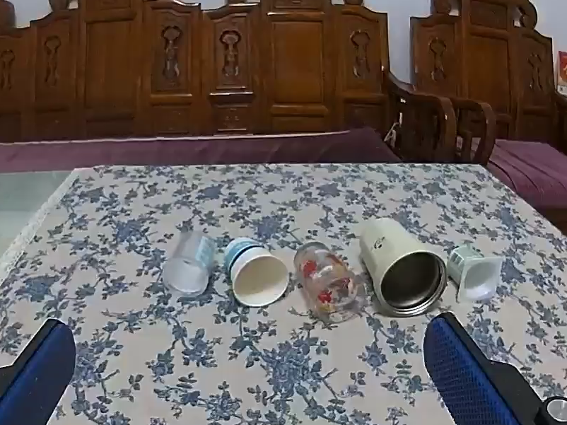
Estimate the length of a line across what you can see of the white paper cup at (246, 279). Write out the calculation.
Actual size: about 6.7 cm
Edge pixels: (234, 295), (269, 252)
Size in pixels = sqrt((269 - 234)^2 + (295 - 252)^2) = 55 px
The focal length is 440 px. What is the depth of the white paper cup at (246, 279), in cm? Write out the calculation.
Distance from the camera = focal length * actual size / size in pixels = 440 * 6.7 / 55 = 53.6 cm
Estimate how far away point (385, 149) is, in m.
1.407
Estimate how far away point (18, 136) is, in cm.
159.7
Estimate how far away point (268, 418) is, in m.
0.374
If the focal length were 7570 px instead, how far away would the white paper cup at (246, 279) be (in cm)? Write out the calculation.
Distance from the camera = focal length * actual size / size in pixels = 7570 * 6.7 / 55 = 922.2 cm
